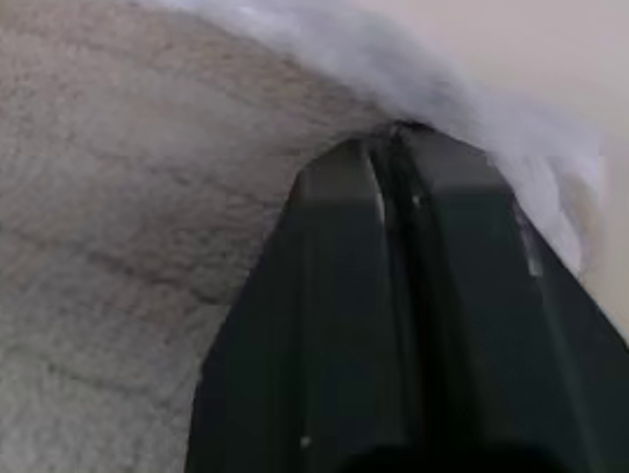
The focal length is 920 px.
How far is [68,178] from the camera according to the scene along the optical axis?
94 millimetres

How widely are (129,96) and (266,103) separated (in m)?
0.015

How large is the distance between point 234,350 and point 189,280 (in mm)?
23

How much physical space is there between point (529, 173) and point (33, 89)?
0.053 meters

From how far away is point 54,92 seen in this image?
9.8 cm

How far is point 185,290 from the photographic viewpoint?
0.290 feet

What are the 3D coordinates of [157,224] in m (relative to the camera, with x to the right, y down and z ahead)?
(-0.016, -0.001, 0.092)

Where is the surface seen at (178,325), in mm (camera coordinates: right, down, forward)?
(-13, 8, 86)

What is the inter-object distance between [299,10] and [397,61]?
0.013 metres

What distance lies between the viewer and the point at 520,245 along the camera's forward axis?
69 millimetres

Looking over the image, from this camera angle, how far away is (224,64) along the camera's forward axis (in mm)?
100

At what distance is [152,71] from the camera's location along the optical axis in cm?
9.9

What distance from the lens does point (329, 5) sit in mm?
101

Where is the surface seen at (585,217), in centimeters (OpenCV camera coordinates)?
(2.8, -0.2, 9.6)

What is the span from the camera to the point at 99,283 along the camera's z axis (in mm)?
88

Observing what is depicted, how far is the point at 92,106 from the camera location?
9.8 cm

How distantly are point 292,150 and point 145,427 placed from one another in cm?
3.2
